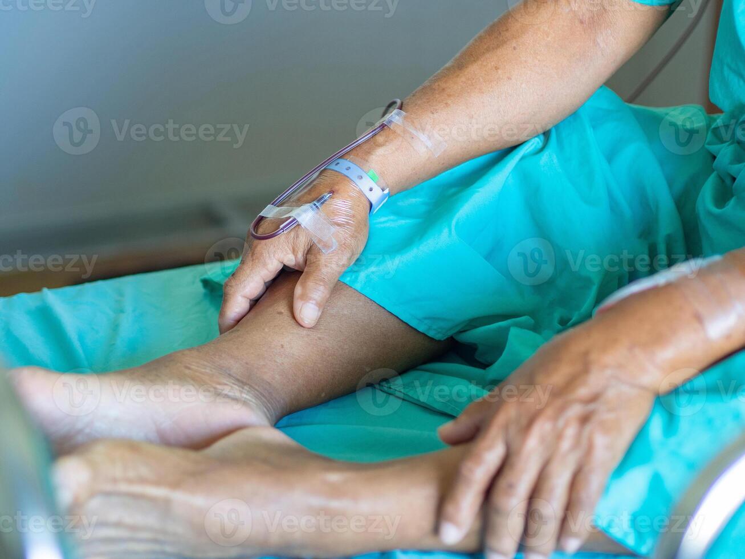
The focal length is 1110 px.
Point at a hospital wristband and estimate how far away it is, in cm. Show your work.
Position in the image: (362, 182)
Edge pixels: (334, 159), (385, 201)
Size in the image = √((385 − 334)² + (201 − 159)²) = 66 px
Real size ≈ 6.0 cm
Depth = focal length × real size / size in the image = 1110 × 6.0 / 66 = 100.9 cm
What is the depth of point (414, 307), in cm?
97.9
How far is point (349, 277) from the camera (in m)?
0.989
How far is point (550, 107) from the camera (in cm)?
106.6
